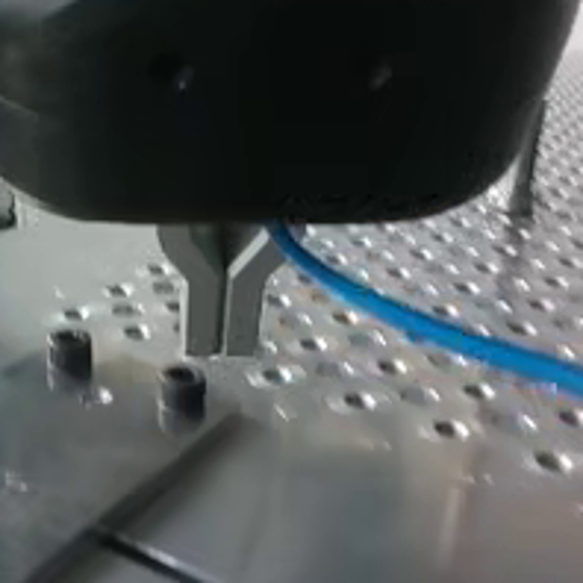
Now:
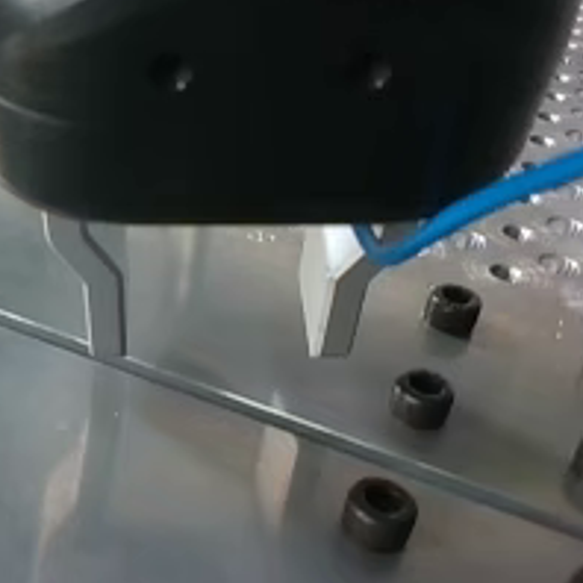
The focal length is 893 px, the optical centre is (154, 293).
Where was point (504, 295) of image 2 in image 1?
out of view
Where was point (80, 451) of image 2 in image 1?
out of view
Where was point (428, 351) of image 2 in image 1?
out of view
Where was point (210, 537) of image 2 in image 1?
out of view
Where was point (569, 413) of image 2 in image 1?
out of view
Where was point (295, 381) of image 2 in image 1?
out of view
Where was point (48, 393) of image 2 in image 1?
out of view
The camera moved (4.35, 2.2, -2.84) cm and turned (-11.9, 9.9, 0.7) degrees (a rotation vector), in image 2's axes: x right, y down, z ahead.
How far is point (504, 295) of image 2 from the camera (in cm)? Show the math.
In image 1: out of view, so can't triangulate
Estimated depth ≈ 18.4 cm
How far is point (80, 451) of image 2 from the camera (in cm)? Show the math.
In image 1: out of view, so can't triangulate
Estimated depth ≈ 13.7 cm
